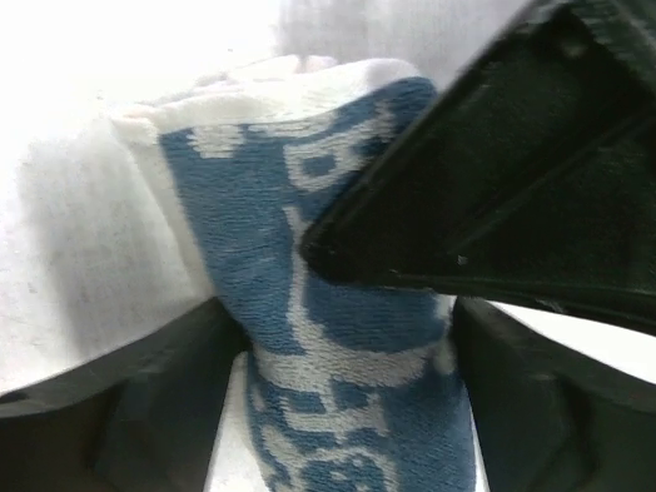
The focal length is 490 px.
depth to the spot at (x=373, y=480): 13 centimetres.
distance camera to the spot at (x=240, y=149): 11 centimetres.
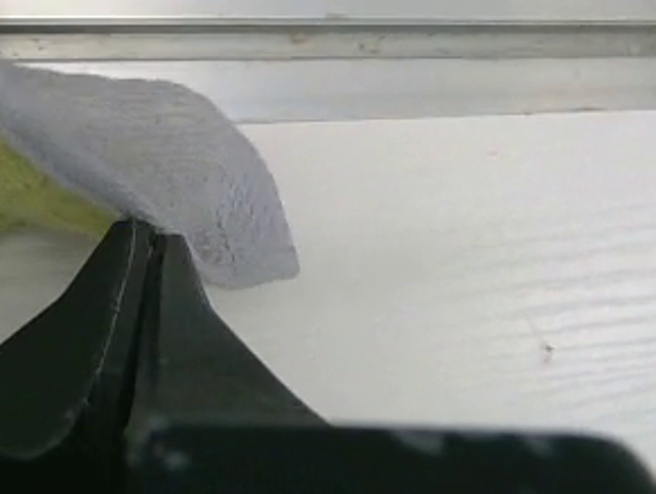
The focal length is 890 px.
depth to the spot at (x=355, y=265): 19 centimetres.
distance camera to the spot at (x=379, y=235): 19 centimetres.
